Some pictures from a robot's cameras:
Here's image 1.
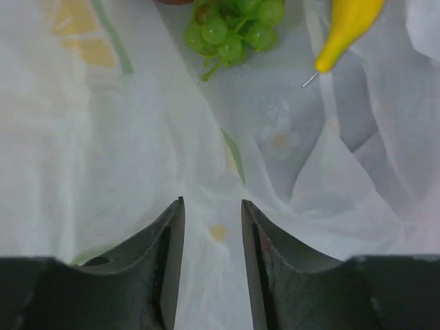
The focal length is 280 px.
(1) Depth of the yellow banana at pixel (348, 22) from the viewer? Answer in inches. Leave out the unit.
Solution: 8.6
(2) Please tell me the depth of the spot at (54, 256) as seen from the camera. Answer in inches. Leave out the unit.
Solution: 13.5
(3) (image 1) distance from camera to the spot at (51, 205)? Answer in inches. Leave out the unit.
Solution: 12.4
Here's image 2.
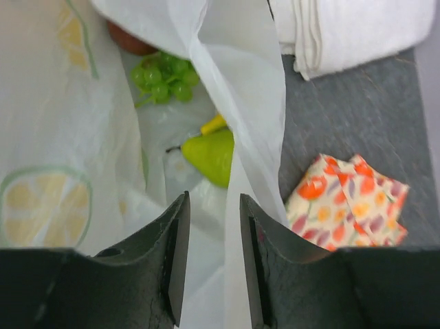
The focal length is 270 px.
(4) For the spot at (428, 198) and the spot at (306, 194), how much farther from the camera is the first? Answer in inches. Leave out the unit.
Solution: 5.1
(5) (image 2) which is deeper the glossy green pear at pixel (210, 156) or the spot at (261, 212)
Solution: glossy green pear at pixel (210, 156)
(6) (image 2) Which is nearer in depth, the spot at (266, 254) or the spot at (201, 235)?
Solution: spot at (266, 254)
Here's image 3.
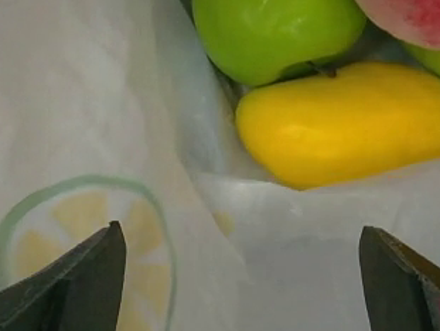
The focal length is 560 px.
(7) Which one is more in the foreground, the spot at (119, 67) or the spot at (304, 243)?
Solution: spot at (119, 67)
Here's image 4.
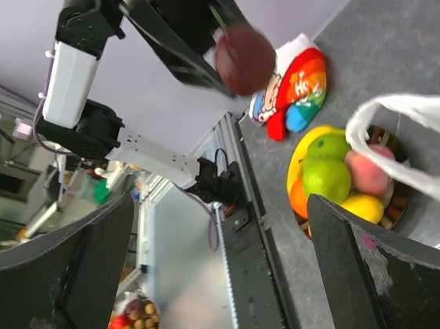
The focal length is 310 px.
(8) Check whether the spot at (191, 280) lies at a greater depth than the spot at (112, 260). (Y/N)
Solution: Y
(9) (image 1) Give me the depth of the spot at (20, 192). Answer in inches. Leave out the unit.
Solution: 12.2
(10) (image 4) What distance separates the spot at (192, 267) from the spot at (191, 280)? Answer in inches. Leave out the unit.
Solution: 1.3
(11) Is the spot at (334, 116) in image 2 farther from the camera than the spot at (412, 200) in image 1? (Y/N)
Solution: Y
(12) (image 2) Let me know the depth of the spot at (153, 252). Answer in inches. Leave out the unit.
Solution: 3.0
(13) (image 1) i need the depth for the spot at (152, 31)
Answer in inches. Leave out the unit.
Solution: 9.5
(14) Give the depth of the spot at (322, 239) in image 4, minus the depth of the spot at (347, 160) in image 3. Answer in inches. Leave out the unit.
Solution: -4.8
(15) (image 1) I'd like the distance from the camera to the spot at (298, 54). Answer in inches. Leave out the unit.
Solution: 9.6
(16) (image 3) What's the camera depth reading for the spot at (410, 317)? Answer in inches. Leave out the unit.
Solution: 4.1
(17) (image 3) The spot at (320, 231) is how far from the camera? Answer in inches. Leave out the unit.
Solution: 9.6
